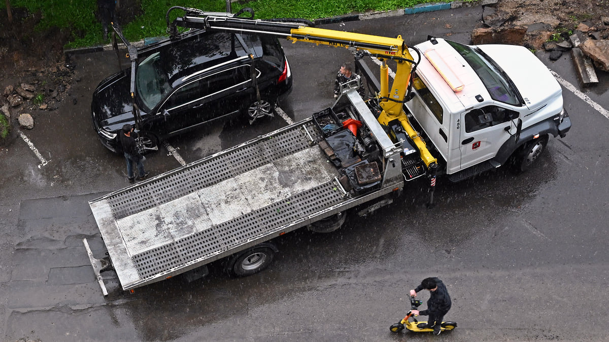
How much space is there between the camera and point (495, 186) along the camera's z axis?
10.3 meters

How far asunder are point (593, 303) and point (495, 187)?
2567 mm

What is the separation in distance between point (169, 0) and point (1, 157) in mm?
5581

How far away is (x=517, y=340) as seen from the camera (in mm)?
8539

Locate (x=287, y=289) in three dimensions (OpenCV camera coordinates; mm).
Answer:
(-285, 1984, 9305)

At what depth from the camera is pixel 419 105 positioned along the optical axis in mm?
9820

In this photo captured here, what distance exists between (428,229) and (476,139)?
5.92ft

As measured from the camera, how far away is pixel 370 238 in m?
9.84

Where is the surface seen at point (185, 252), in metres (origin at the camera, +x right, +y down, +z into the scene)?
(-1.84, 1.27, 8.62)

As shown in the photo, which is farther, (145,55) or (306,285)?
(145,55)

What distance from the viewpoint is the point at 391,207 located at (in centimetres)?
1018

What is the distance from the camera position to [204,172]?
9484 mm

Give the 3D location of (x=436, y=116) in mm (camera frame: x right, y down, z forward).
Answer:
(2233, -929, 9406)

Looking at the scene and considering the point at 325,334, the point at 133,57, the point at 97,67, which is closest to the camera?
the point at 325,334

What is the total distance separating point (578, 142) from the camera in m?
10.9

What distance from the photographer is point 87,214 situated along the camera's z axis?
34.2 feet

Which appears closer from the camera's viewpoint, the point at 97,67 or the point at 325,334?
the point at 325,334

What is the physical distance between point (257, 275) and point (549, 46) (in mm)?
8383

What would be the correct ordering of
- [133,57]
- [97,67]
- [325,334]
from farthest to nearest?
[97,67] → [133,57] → [325,334]

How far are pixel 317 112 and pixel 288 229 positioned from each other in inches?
130

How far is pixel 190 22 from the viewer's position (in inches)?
388

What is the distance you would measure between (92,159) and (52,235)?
187 centimetres

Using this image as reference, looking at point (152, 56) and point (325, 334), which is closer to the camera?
point (325, 334)
